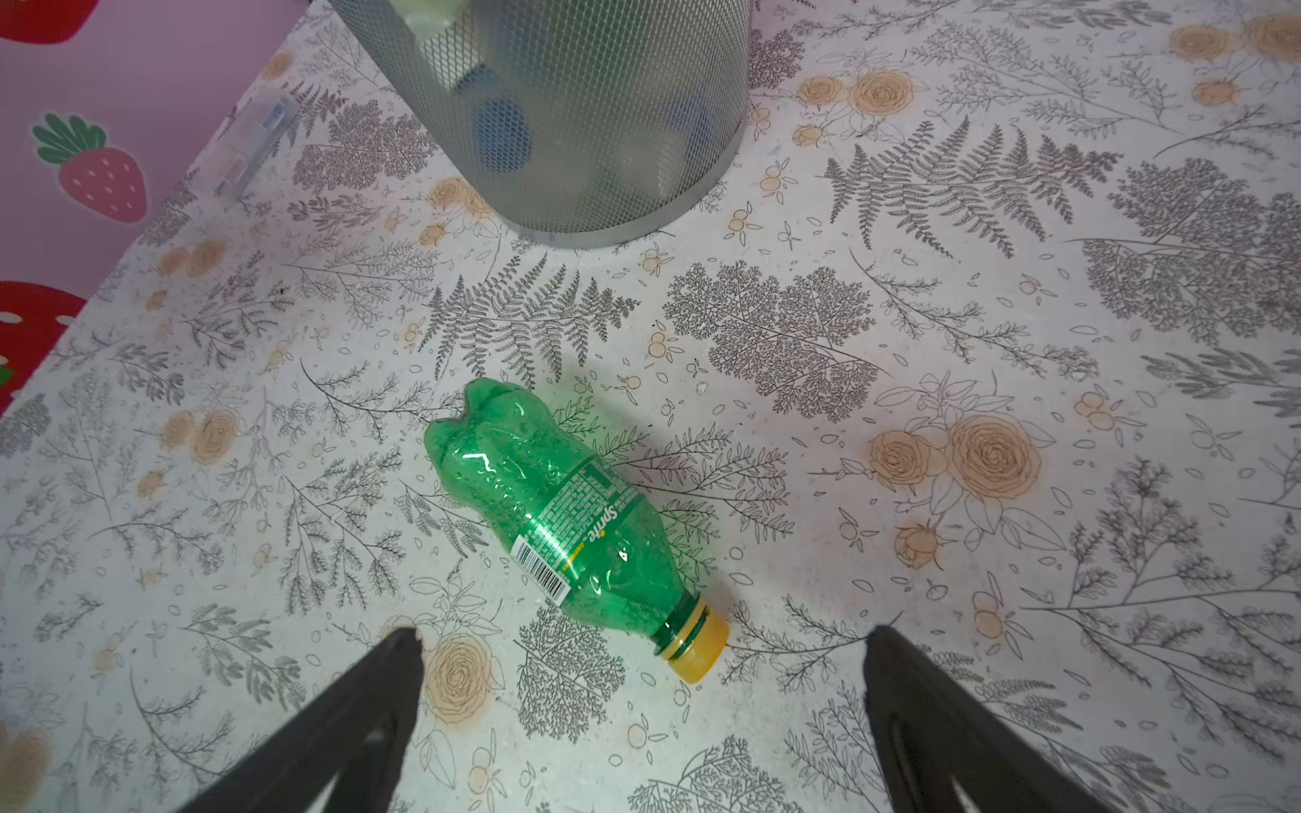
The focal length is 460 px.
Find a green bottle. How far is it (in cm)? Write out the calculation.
Pixel: (580, 529)
Endpoints: (459, 417), (716, 660)
Apparent span = sqrt((716 - 459)^2 + (660 - 417)^2) = 354 px
Actual span: about 15.2 cm
Depth = focal length * actual span / apparent span = 460 * 15.2 / 354 = 19.8 cm
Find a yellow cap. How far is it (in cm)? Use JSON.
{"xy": [693, 656], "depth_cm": 19.3}
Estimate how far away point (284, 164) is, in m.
0.436
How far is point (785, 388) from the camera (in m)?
0.255
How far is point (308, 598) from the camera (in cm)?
27.4
